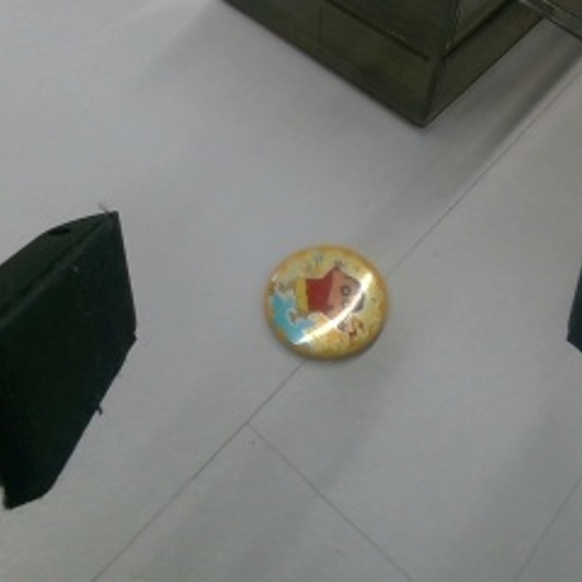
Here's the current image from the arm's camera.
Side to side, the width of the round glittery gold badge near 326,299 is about 43mm.
